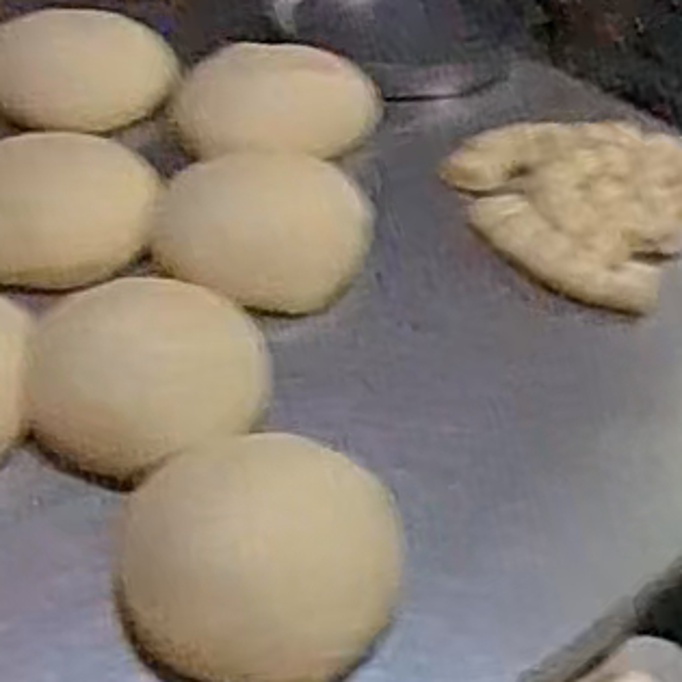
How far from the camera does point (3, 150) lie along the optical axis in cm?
127.6

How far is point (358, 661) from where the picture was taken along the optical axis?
921 mm

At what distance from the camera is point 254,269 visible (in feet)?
4.184

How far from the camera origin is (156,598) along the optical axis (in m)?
0.963

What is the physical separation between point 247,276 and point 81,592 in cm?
39.4

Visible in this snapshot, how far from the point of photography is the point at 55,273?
4.173 ft

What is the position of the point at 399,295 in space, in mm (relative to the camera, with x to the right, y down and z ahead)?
(54, -42, 1214)

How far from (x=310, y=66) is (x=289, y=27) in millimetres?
172

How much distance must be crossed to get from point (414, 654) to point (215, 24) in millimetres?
926

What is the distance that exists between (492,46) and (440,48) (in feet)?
0.258

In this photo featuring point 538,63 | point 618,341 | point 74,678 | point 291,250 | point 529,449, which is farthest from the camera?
point 538,63

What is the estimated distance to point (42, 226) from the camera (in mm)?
1277

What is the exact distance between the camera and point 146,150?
53.57 inches

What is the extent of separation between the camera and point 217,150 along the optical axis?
133.8cm

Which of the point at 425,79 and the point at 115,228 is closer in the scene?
the point at 115,228

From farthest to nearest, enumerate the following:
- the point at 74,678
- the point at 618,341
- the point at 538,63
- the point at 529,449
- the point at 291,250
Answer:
the point at 538,63, the point at 291,250, the point at 618,341, the point at 529,449, the point at 74,678

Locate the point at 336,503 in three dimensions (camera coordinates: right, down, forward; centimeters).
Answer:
(-0.3, 11.9, 98.9)

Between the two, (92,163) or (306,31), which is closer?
(92,163)

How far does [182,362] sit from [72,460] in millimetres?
113

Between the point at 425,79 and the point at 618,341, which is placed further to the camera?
the point at 425,79

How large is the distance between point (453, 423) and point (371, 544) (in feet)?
0.532

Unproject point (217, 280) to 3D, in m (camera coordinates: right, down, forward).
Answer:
(-0.118, -0.059, 1.271)

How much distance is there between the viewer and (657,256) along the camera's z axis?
122.1cm
